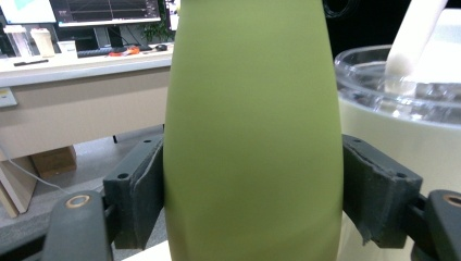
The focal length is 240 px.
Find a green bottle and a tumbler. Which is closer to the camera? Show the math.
Green bottle: at (252, 135), depth ≈ 6.5 cm
Tumbler: at (401, 109), depth ≈ 10.7 cm
Depths: 6.5 < 10.7
Closer to the camera: green bottle
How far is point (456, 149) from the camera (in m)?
0.100
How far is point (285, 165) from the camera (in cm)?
6.7
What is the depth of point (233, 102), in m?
0.065
